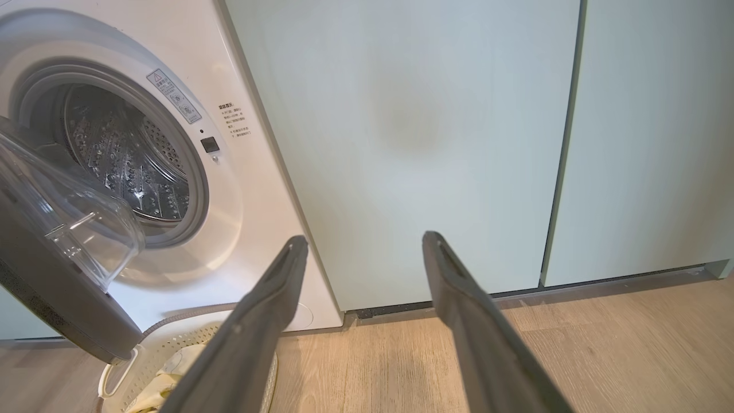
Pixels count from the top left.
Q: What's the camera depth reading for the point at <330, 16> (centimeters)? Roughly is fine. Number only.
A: 32
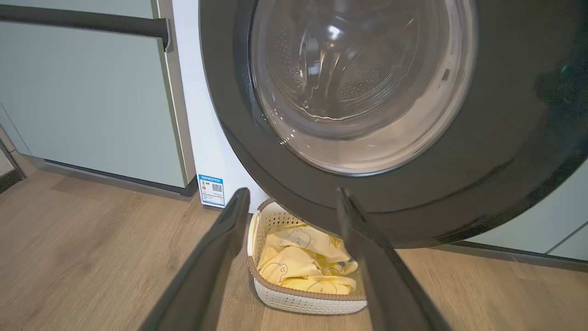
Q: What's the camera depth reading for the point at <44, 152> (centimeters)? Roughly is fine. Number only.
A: 63
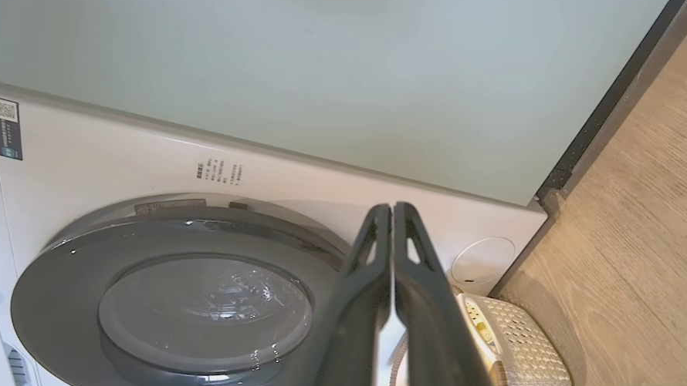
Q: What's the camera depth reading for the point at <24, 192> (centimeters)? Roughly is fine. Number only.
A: 42
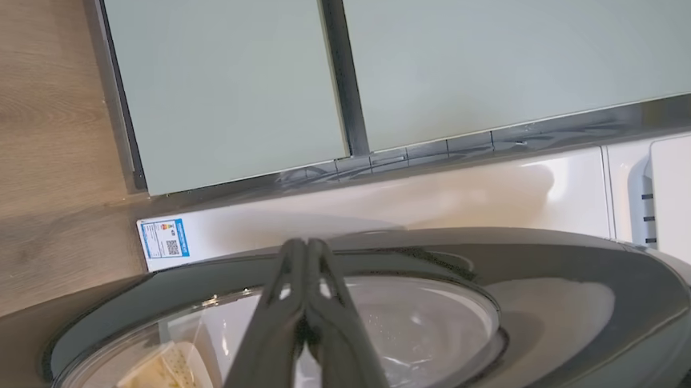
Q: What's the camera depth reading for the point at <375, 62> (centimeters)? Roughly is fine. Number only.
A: 45
